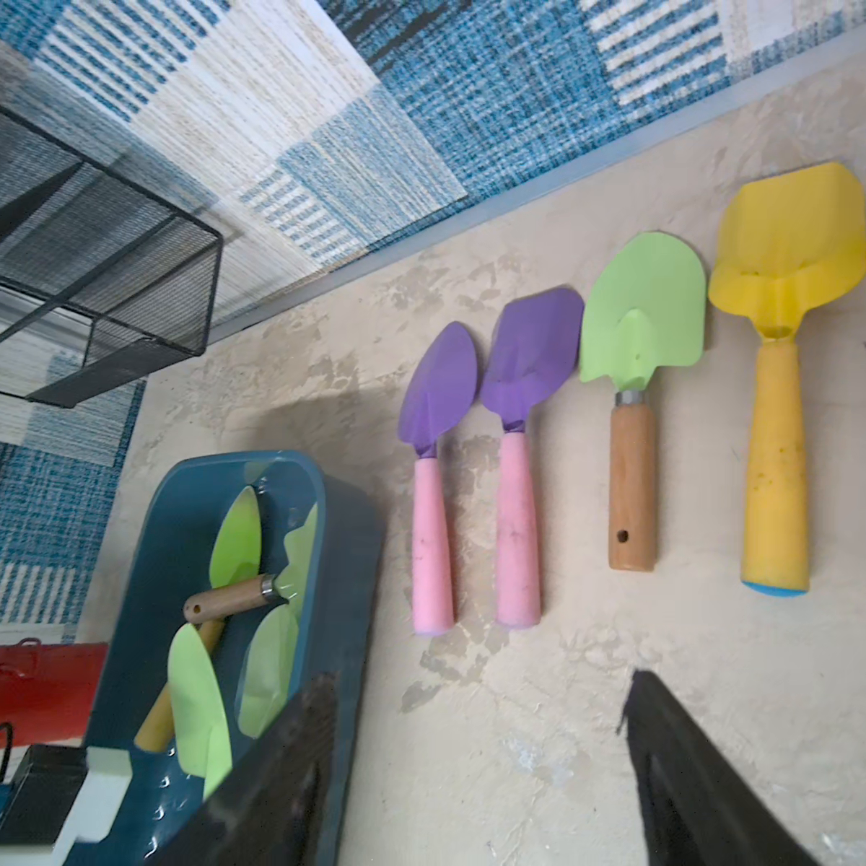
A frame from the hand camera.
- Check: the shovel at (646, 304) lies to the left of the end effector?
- nope
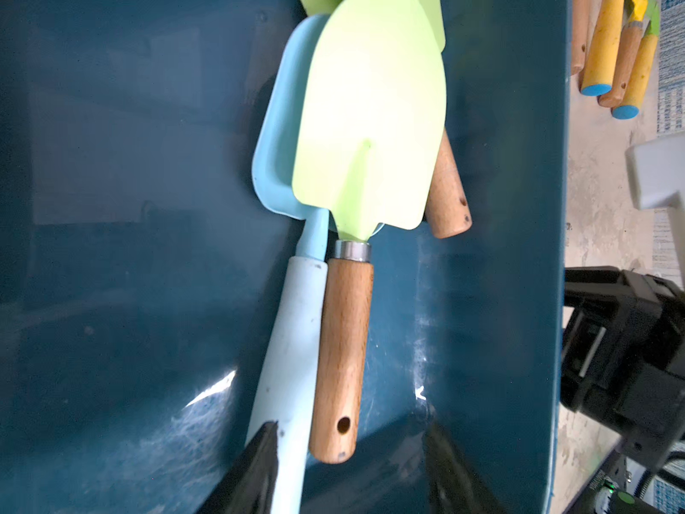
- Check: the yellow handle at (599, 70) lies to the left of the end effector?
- nope
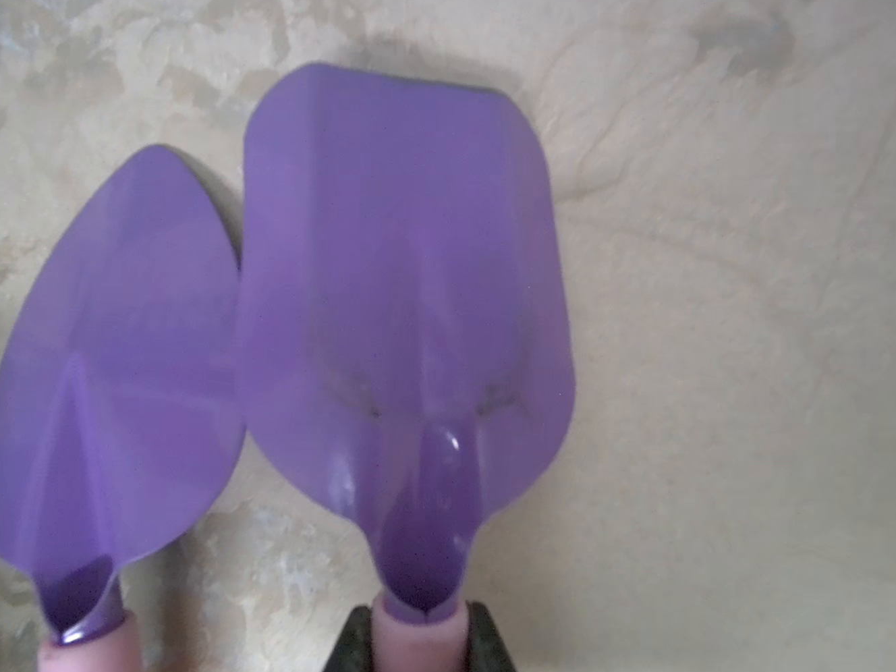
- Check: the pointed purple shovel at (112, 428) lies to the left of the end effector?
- yep
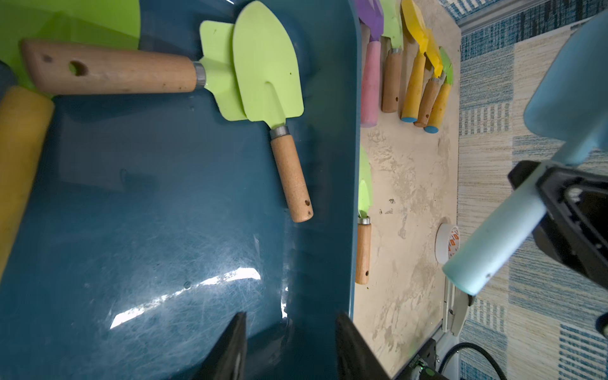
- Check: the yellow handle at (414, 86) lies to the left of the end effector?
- nope
